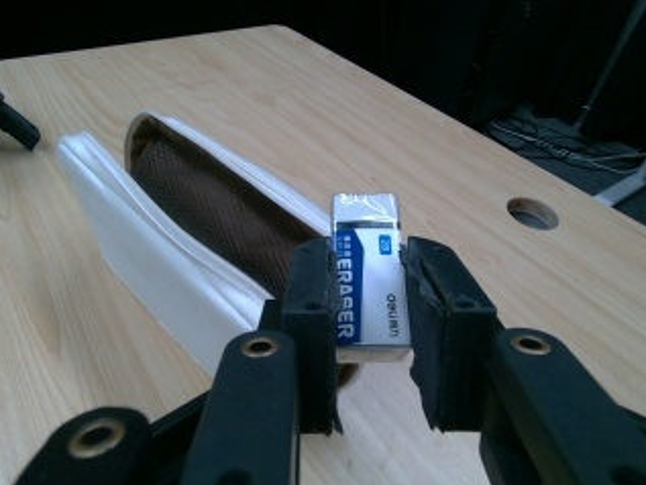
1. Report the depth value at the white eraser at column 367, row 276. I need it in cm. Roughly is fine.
That's 10 centimeters.
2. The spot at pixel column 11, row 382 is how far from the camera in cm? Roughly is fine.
Its depth is about 25 centimeters.
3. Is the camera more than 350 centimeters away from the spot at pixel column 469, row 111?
no
